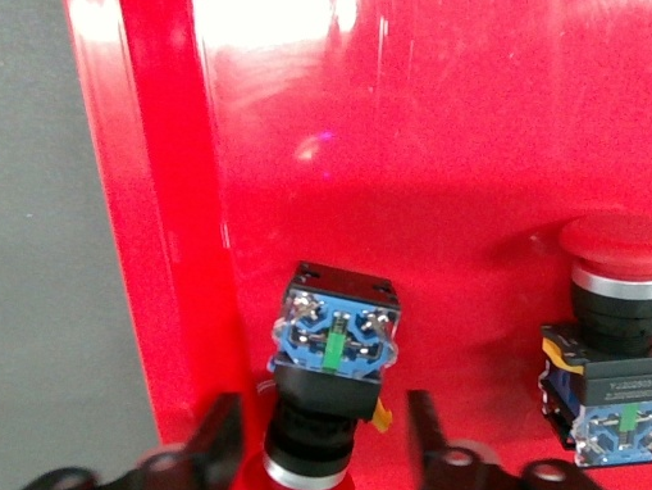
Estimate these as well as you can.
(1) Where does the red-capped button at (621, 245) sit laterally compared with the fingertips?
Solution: Best guess: 87 mm right.
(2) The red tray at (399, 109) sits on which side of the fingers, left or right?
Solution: Right!
